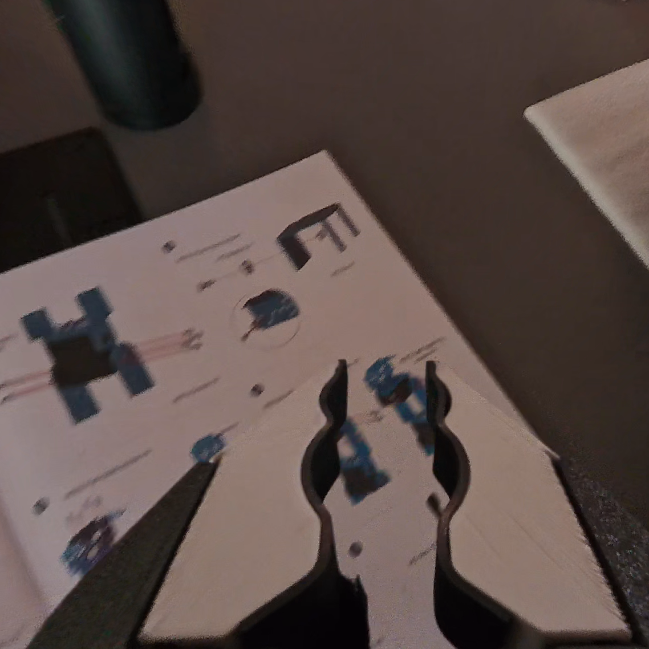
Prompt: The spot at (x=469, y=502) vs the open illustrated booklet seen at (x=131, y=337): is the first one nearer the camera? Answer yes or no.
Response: yes

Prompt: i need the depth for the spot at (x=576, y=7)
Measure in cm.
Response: Close to 34.2 cm.

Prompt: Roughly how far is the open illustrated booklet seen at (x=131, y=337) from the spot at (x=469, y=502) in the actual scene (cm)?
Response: Around 19.3 cm.

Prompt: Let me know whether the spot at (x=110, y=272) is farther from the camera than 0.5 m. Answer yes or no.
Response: no

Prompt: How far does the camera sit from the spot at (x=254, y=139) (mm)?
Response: Around 292 mm.

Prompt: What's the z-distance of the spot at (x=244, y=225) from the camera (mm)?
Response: Approximately 263 mm.

